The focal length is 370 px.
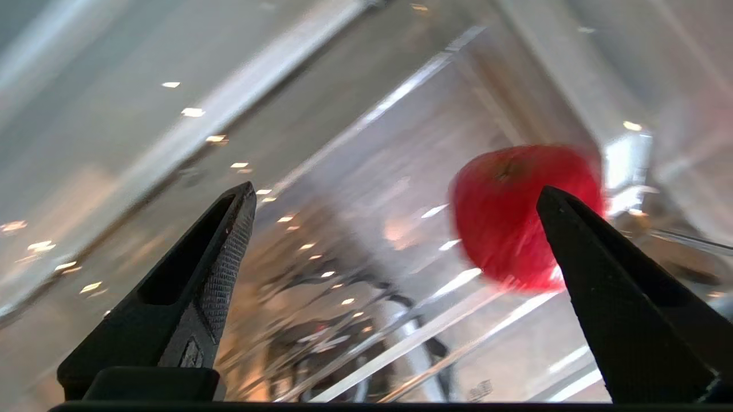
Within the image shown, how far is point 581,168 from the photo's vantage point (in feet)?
0.50

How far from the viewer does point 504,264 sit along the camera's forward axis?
17.0 centimetres

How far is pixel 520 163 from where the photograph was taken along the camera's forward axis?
16.2 centimetres

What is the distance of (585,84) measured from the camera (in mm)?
181

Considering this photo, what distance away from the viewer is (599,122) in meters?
0.18

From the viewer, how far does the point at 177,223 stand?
0.33 metres
